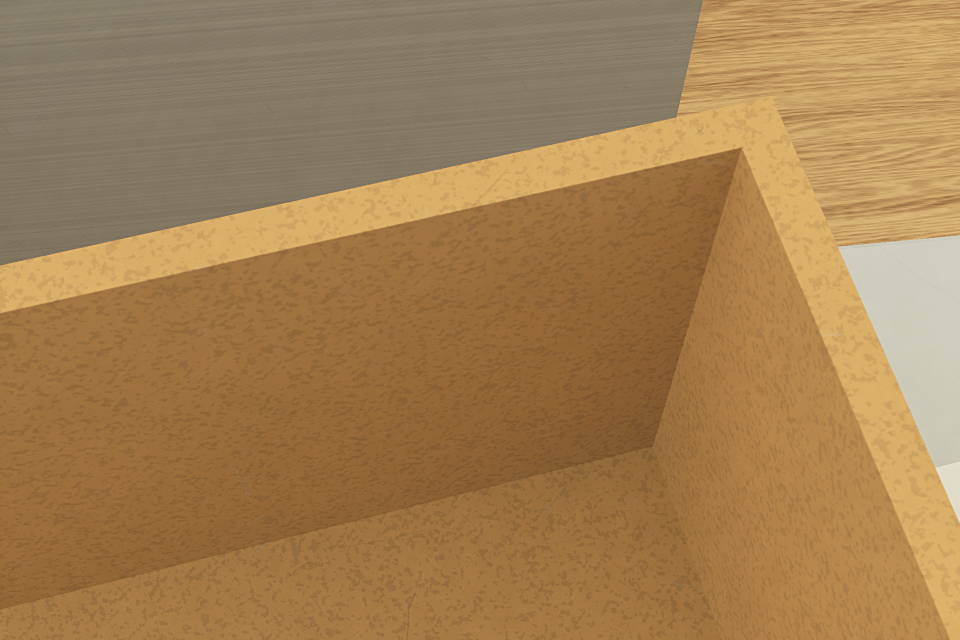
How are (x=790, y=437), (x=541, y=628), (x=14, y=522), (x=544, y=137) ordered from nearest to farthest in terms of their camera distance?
(x=790, y=437), (x=14, y=522), (x=541, y=628), (x=544, y=137)

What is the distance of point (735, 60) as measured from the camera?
1.593 meters

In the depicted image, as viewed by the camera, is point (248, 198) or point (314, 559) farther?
point (248, 198)

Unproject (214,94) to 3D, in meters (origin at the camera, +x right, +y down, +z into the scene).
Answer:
(-0.140, -0.119, 0.859)

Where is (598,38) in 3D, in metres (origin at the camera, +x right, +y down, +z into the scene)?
(0.062, -0.148, 0.856)

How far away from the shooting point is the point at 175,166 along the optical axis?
35.94 inches

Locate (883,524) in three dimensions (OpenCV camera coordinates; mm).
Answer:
(58, 29, 234)

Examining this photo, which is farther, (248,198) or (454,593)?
(248,198)

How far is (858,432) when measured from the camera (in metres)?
0.235

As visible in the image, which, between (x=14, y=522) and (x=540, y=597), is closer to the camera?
(x=14, y=522)

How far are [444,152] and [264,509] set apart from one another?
2.027 feet

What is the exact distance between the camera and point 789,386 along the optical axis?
260 mm

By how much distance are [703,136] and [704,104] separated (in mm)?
1334

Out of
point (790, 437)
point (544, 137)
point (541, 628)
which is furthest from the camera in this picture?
point (544, 137)

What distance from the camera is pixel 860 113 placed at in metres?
1.567

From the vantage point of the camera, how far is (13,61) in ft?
2.674

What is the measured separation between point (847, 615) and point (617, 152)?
8.2cm

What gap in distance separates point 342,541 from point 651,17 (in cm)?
55.2

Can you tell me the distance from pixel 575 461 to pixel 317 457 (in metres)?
0.066

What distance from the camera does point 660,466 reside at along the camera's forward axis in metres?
0.357

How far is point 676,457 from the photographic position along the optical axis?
1.120 ft

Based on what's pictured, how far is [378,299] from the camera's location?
267 millimetres
